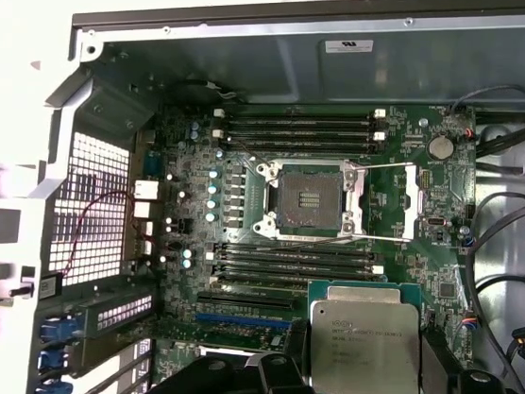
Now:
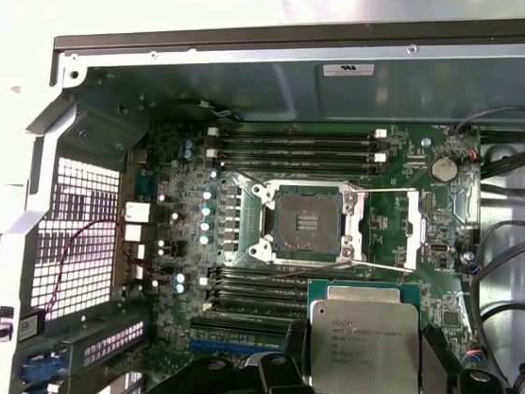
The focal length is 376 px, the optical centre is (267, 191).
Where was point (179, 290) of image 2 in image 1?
[186, 265]
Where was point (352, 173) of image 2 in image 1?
[353, 152]
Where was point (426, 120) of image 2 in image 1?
[423, 101]
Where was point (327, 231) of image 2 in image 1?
[328, 208]
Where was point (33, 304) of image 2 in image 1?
[51, 269]
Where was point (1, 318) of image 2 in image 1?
[23, 278]
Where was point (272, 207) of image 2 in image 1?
[275, 185]
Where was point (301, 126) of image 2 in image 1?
[303, 107]
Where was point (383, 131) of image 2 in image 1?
[382, 111]
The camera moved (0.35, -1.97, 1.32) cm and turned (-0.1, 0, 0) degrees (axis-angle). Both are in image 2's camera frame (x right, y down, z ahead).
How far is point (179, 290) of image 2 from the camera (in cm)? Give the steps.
In image 1: (186, 265)
Lens distortion: small
Without the rotation = (186, 265) rotated by (0.1, 0, 0) degrees = (186, 264)
Parallax in y = 264 − 290 = -26 px
Pixels from centre = 264 − 191 = 73 px
Depth = (focal length × move down − pixels from centre × move ahead) / parallax = (376 × (-1.97) − 73 × 1.32) / (-26) = (-740.72 − 96.36) / (-26) = -837.08 / (-26) = 32.2 cm
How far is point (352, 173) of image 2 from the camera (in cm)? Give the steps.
In image 1: (353, 152)
Lens distortion: small
Without the rotation = (353, 152) rotated by (0.1, 0, 0) degrees = (353, 151)
Parallax in y = 151 − 173 = -22 px
Pixels from centre = 151 − 191 = -40 px
Depth = (focal length × move down − pixels from centre × move ahead) / parallax = (376 × (-1.97) − (-40) × 1.32) / (-22) = (-740.72 − (-52.8)) / (-22) = -687.92 / (-22) = 31.3 cm
